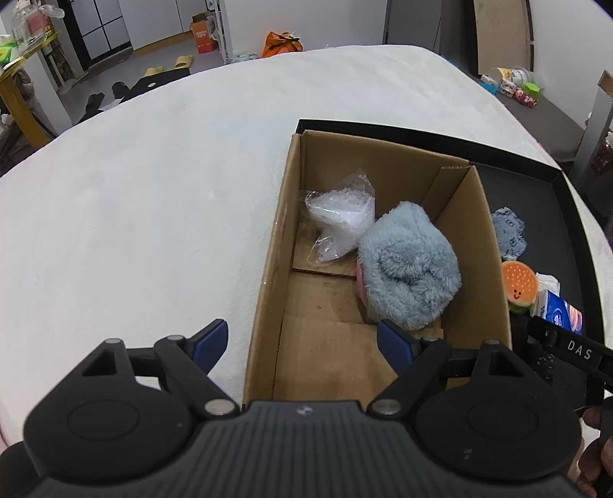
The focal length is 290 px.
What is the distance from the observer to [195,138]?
36.3 cm

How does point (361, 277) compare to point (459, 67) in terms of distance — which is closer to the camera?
point (361, 277)

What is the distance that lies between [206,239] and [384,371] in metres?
0.206

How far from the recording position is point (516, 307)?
0.679 feet

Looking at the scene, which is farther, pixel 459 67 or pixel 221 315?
pixel 459 67

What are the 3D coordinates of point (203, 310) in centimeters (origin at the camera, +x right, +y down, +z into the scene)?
(-8.7, 5.0, 24.1)

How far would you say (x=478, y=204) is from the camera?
179 millimetres

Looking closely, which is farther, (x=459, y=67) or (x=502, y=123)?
(x=459, y=67)

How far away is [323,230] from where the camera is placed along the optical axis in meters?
0.230

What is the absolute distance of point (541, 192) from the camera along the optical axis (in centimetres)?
29.2

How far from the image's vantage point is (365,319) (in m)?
0.221

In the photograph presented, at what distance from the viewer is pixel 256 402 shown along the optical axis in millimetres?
60

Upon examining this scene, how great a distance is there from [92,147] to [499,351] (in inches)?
23.07

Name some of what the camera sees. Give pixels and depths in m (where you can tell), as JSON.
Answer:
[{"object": "cardboard box", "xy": [268, 268]}, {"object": "fluffy grey-blue plush", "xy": [410, 268], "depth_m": 0.177}, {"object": "clear bubble-wrap bag", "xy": [339, 215]}]

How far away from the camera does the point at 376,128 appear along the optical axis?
30.7cm

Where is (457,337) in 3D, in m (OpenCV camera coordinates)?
(0.117, 0.062, 0.184)

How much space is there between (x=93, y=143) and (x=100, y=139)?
0.017 metres

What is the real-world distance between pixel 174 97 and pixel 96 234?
0.990ft
